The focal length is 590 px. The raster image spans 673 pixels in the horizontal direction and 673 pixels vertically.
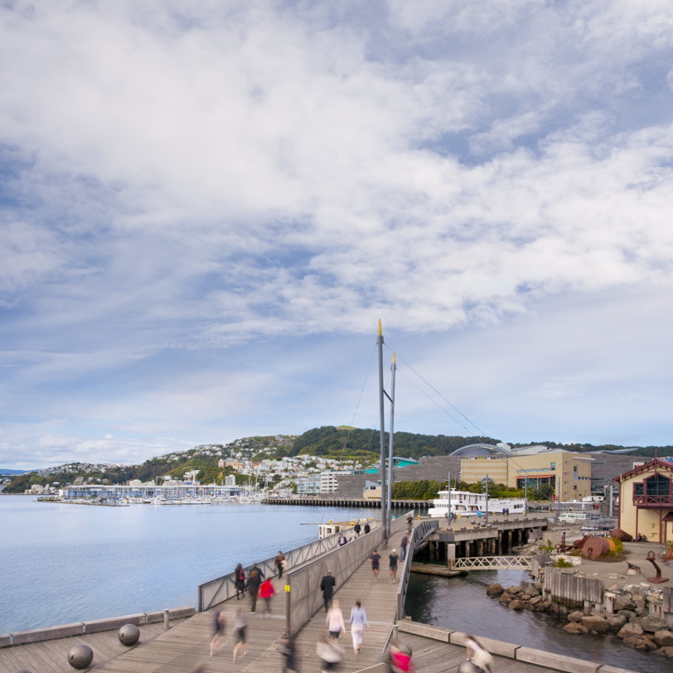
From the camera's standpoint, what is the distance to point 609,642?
29.2 metres

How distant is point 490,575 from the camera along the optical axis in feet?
175

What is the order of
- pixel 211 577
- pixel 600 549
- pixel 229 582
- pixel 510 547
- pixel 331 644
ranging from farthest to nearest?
pixel 510 547
pixel 211 577
pixel 600 549
pixel 229 582
pixel 331 644

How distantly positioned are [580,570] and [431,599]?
10.2 meters

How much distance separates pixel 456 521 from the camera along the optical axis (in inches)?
2953

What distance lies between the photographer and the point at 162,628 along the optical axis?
19.0m

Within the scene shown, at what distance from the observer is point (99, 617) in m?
39.2

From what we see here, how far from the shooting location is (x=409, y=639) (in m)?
17.7

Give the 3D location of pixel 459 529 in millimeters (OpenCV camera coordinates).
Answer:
(13310, 21241, 64680)

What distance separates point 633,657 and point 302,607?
1743cm

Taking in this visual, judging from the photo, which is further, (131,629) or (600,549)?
(600,549)

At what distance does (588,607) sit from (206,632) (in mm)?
24653

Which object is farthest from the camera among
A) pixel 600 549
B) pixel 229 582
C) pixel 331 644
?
pixel 600 549

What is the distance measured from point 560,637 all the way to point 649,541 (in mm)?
25457

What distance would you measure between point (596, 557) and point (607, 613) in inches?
451

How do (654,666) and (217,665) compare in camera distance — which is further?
(654,666)

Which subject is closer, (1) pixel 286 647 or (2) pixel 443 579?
(1) pixel 286 647

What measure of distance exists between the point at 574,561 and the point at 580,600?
23.5 ft

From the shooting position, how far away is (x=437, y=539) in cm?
5898

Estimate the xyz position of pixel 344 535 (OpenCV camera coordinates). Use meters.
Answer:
(0.50, 14.21, 41.40)

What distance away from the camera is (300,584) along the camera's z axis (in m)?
18.6

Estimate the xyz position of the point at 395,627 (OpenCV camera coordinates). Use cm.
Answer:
(184, 923, 1848)

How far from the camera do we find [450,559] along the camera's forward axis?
54.5 meters
